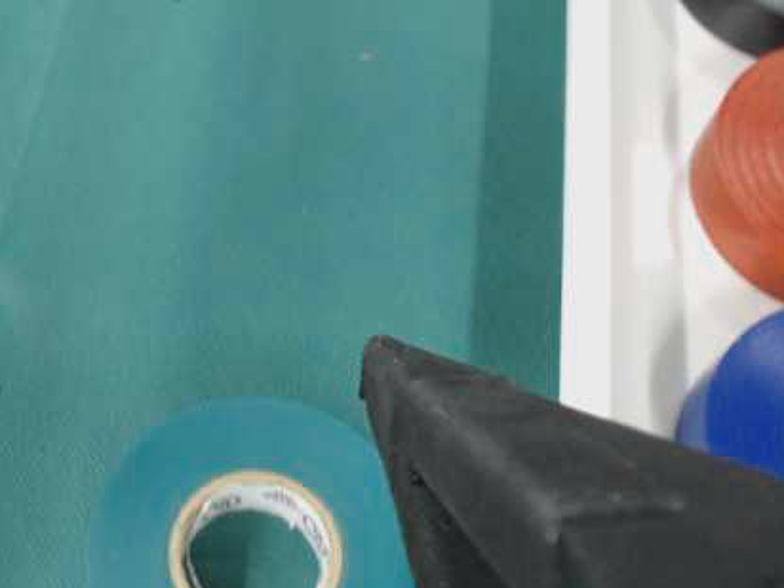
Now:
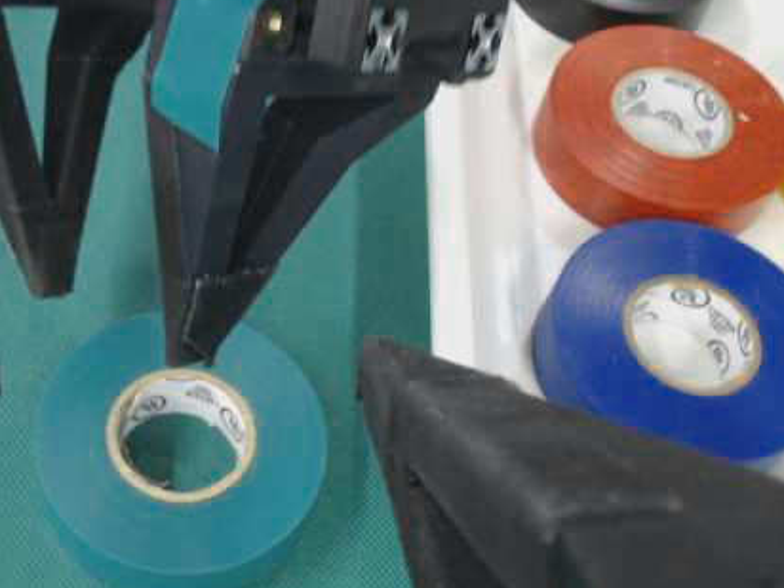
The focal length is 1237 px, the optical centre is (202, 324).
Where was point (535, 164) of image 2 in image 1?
[693, 211]
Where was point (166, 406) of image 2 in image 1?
[240, 504]
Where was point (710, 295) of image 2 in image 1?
out of view
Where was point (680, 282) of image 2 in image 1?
out of view
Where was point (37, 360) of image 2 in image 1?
[96, 439]
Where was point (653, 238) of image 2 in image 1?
out of view
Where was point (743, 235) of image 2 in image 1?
out of view
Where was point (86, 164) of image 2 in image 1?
moved
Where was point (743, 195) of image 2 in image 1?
out of view
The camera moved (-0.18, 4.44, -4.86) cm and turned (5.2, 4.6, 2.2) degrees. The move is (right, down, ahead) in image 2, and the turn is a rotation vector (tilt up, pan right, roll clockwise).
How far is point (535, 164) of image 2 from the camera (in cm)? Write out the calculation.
Same point in image 1: (693, 211)
Lens distortion: small
With the camera's turn undone = (693, 211) rotated by (-5.2, -4.6, -2.2) degrees = (577, 309)
Disparity in y = 309 − 164 = 145 px
Pixels from centre = 309 − 324 = -15 px
Depth = (focal length × move down − pixels from centre × move ahead) ÷ disparity = (1237 × 4.44 − (-15) × (-4.86)) ÷ 145 = (5492.28 − 72.9) ÷ 145 = 5419.38 ÷ 145 = 37.4 cm
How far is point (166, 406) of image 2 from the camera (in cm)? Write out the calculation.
Same point in image 1: (240, 504)
Lens distortion: small
With the camera's turn undone = (240, 504) rotated by (-5.2, -4.6, -2.2) degrees = (150, 621)
Disparity in y = 621 − 406 = 215 px
Pixels from centre = 621 − 324 = 297 px
Depth = (focal length × move down − pixels from centre × move ahead) ÷ disparity = (1237 × 4.44 − 297 × (-4.86)) ÷ 215 = (5492.28 − (-1443.42)) ÷ 215 = 6935.7 ÷ 215 = 32.3 cm
